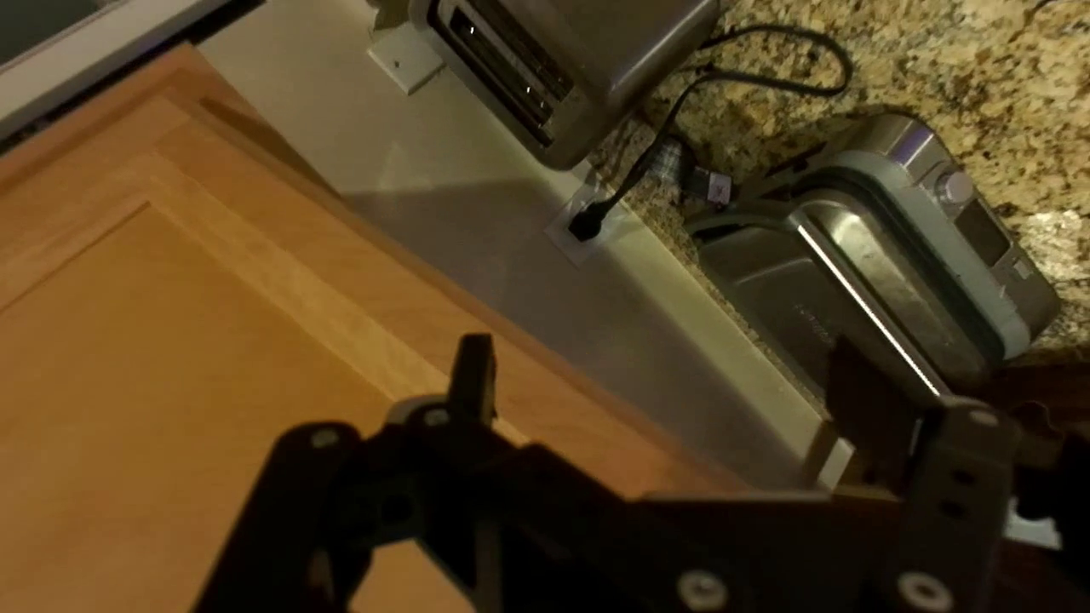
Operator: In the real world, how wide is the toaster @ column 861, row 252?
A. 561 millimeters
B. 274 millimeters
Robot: B
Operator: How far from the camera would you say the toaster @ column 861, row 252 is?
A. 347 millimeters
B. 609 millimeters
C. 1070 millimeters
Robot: B
